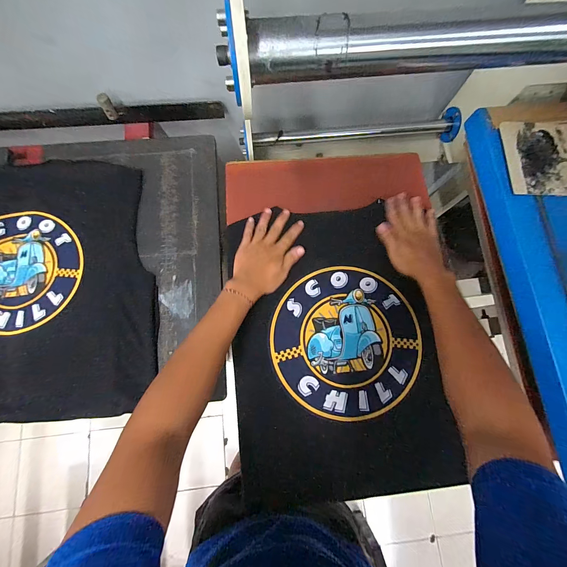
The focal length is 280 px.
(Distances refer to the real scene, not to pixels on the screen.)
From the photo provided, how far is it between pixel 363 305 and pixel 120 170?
62.1 cm

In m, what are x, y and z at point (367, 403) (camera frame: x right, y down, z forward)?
(0.142, 0.204, 0.472)

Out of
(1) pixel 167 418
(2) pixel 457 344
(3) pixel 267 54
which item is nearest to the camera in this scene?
(3) pixel 267 54

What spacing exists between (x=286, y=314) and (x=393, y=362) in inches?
8.08

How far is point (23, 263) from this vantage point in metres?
0.58

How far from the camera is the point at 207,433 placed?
1385 millimetres

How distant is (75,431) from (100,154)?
62.10 inches

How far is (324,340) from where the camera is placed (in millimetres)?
488

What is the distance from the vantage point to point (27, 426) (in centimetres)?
135.0

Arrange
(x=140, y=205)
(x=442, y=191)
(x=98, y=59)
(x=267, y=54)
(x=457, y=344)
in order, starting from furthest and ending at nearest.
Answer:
(x=442, y=191) → (x=98, y=59) → (x=140, y=205) → (x=457, y=344) → (x=267, y=54)

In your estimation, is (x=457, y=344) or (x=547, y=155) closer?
(x=457, y=344)

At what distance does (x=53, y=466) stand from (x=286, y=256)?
1.84 m

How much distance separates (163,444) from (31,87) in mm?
1134

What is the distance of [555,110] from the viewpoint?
516mm

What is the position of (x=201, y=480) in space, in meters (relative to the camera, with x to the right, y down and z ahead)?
(-0.392, 0.945, 1.325)

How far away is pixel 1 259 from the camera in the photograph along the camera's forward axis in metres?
0.58

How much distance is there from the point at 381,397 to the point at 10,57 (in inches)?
50.60

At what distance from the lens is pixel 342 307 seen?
50.0cm

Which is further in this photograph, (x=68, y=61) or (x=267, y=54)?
(x=68, y=61)

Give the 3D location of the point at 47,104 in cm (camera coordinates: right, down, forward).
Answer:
(-77.8, -59.0, 88.9)

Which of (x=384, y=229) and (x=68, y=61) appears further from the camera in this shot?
(x=68, y=61)

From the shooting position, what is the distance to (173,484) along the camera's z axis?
29.3 cm

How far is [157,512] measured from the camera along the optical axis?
0.27 meters
